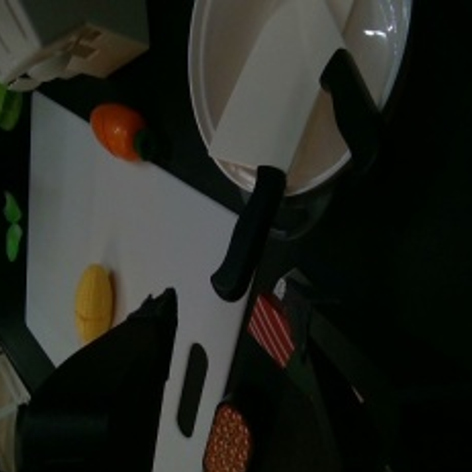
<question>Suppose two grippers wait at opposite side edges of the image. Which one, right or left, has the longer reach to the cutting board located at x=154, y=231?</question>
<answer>right</answer>
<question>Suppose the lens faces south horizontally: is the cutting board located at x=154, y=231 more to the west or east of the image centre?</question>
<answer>east</answer>
